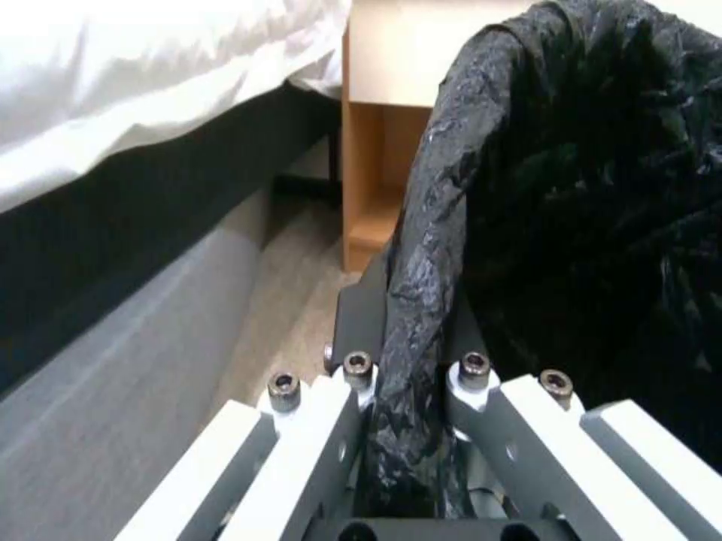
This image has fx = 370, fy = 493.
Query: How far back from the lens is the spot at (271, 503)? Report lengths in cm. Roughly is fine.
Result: 7 centimetres
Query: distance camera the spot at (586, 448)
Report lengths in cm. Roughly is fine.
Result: 7 centimetres
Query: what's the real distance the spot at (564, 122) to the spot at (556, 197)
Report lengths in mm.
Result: 32 millimetres
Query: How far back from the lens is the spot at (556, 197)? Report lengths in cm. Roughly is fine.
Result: 18 centimetres
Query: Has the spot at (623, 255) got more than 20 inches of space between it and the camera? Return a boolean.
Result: false
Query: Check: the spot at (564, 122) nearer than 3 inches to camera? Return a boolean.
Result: false
